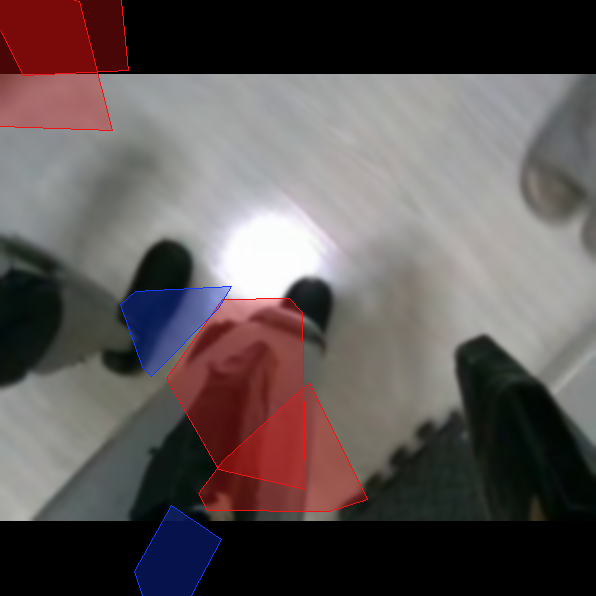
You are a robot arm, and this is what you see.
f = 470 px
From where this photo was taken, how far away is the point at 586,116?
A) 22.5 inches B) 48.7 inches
A

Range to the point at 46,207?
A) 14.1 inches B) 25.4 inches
B

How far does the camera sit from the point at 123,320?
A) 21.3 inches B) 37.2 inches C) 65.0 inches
A

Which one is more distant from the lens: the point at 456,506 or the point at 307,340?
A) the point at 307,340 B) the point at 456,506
B

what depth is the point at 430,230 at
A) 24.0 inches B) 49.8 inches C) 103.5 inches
A

